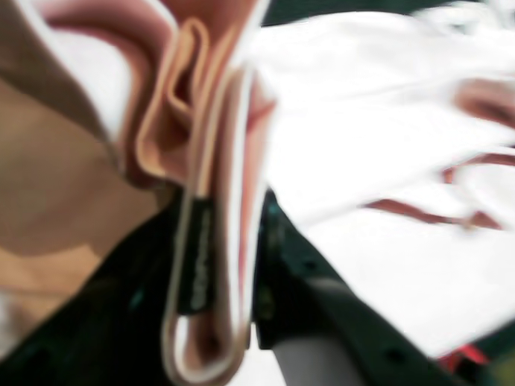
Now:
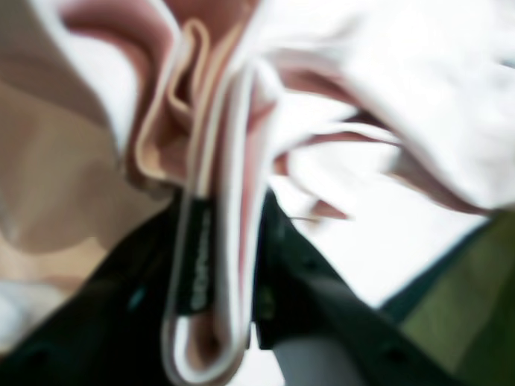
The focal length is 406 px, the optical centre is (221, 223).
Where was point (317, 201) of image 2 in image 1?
[476, 212]
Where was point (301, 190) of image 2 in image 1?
[462, 199]
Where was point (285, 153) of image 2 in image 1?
[454, 167]
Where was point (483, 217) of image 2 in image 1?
out of view
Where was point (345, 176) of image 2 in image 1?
[506, 195]
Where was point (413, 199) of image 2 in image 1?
out of view
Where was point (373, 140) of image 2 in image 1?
out of view
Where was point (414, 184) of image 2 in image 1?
out of view
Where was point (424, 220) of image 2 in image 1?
out of view
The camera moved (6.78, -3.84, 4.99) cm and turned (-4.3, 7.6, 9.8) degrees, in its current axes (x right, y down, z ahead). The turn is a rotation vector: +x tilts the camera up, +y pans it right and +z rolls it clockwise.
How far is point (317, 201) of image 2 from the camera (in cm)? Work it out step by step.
In image 1: (476, 212)
Lens distortion: small
With the camera's turn undone = (476, 212) rotated by (4.3, -7.6, -9.8) degrees = (401, 147)
Shift in x = 401 - 317 = 84 px
Pixels from centre = 401 - 221 = 180 px
Depth = (focal length * move right - pixels from centre * move ahead) / shift = (406 * 6.78 - 180 * 4.99) / 84 = (2752.68 - 898.2) / 84 = 1854.48 / 84 = 22.1 cm
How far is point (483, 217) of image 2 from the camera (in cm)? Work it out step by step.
In image 1: out of view, so can't triangulate
Depth ~ 26.5 cm
